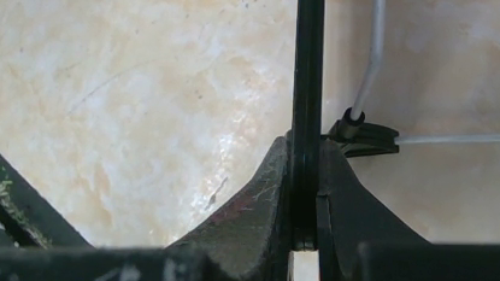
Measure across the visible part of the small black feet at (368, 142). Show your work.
Real span ≈ 3.9 cm
Opposite edges: (334, 124), (390, 154)
Span in pixels = √((390 − 334)² + (154 − 124)²) = 64 px
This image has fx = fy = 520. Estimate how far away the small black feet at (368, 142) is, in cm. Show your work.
Distance from the camera = focal length × real span / span in pixels = 520 × 3.9 / 64 = 31.7 cm
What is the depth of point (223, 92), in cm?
37.8
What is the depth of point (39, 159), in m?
0.437
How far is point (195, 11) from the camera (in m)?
0.407
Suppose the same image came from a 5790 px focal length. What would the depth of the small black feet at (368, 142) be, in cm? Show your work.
Distance from the camera = focal length × real span / span in pixels = 5790 × 3.9 / 64 = 352.8 cm
